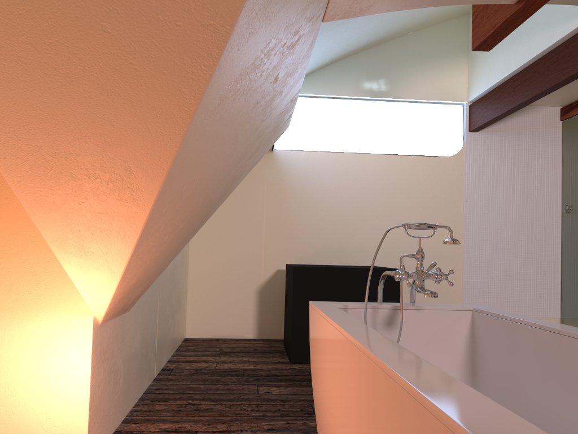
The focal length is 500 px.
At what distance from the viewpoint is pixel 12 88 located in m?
1.00

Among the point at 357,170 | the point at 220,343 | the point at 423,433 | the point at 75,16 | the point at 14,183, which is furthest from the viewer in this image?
the point at 357,170

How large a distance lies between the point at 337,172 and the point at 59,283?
11.7 feet

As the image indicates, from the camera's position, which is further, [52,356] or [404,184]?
[404,184]

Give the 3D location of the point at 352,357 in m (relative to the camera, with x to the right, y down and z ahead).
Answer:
(0.17, 0.32, 1.33)

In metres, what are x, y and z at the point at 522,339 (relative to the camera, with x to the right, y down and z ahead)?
(0.84, 0.37, 1.80)

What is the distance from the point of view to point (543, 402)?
1650 mm

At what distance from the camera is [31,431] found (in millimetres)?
1981

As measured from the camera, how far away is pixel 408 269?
17.0 feet

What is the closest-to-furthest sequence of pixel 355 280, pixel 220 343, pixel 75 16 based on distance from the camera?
pixel 75 16
pixel 355 280
pixel 220 343

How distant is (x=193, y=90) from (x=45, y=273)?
4.34ft

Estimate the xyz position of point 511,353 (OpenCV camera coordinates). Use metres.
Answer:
(0.83, 0.44, 1.88)

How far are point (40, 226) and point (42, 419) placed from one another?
0.97 m

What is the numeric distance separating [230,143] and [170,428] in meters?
1.56

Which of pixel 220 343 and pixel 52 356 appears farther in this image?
pixel 220 343

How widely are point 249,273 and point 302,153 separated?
134 centimetres

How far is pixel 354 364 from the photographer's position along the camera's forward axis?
131 centimetres

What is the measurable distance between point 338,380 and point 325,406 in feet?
1.10

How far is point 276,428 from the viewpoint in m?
2.51

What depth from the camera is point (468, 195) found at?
5.25 metres

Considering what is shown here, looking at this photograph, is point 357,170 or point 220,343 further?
point 357,170

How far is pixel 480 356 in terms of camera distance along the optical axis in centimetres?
212

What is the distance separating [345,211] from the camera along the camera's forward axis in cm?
515
